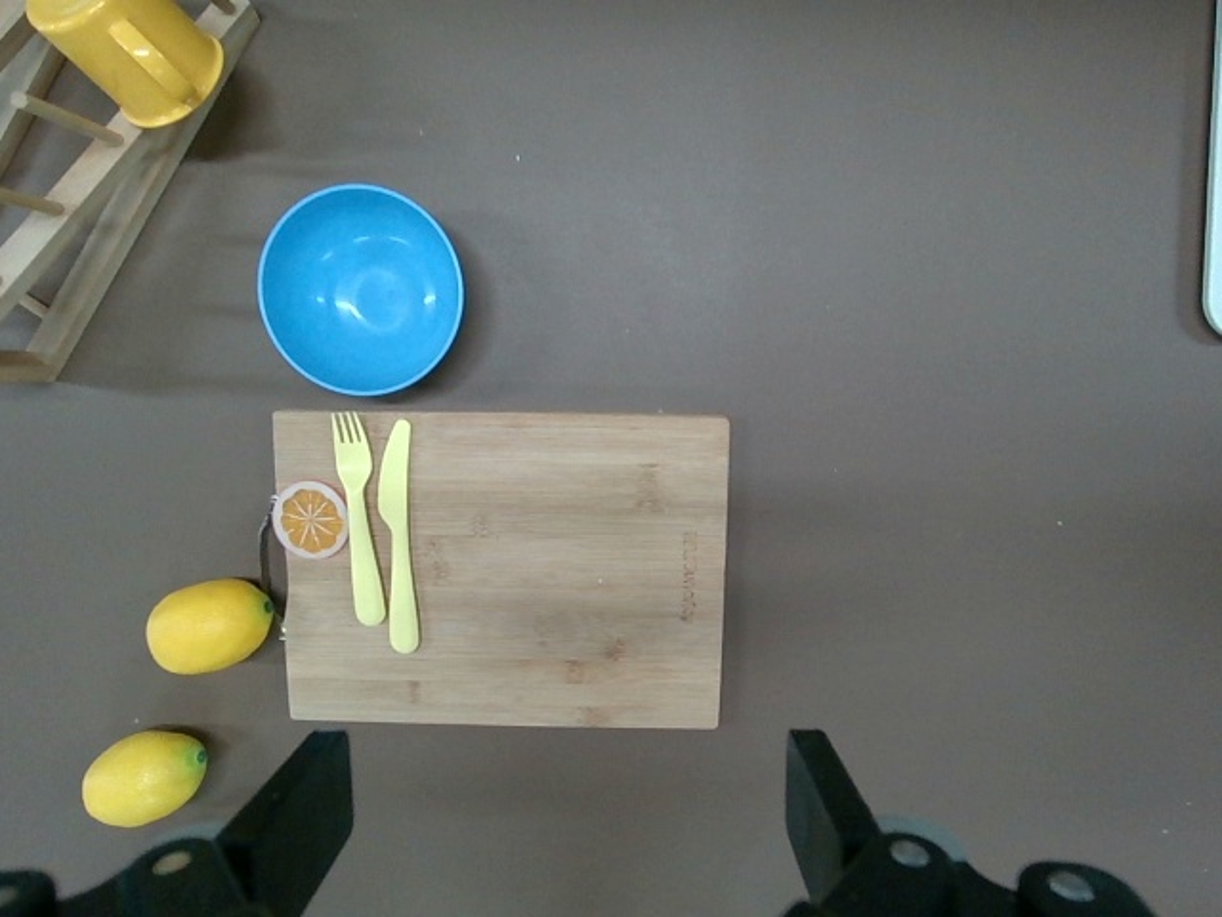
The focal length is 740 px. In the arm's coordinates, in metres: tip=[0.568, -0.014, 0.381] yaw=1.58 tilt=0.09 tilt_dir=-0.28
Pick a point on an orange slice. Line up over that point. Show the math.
Orange slice: pixel (312, 514)
Going straight down, the gripper lands at: (615, 462)
Error right in the picture ≈ -0.222 m
Error up in the picture ≈ -0.033 m
Picture right, in the arm's axes = (cos(yaw), sin(yaw)) = (cos(1.58), sin(1.58)) = (-0.009, 1.000)
Picture up, in the arm's axes = (-sin(yaw), cos(yaw)) = (-1.000, -0.009)
Move = error right × picture right + error up × picture up = -0.222 × (-0.009, 1.000) + (-0.033) × (-1.000, -0.009) = (0.035, -0.222) m
Target = tip + move = (0.568, -0.014) + (0.035, -0.222) = (0.603, -0.236) m
Length of the move = √(0.035² + (-0.222)²) = 0.225 m
Already lined up (within 0.02 m)? 0.225 ≥ 0.02, so no
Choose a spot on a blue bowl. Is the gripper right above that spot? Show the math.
Blue bowl: pixel (358, 268)
Going straight down, the gripper lands at: (615, 462)
Error right in the picture ≈ -0.178 m
Error up in the picture ≈ 0.141 m
Picture right, in the arm's axes = (cos(yaw), sin(yaw)) = (cos(1.58), sin(1.58)) = (-0.009, 1.000)
Picture up, in the arm's axes = (-sin(yaw), cos(yaw)) = (-1.000, -0.009)
Move = error right × picture right + error up × picture up = -0.178 × (-0.009, 1.000) + 0.141 × (-1.000, -0.009) = (-0.139, -0.179) m
Target = tip + move = (0.568, -0.014) + (-0.139, -0.179) = (0.429, -0.193) m
Length of the move = √((-0.139)² + (-0.179)²) = 0.227 m
Lined up (within 0.02 m)? 0.227 ≥ 0.02, so no
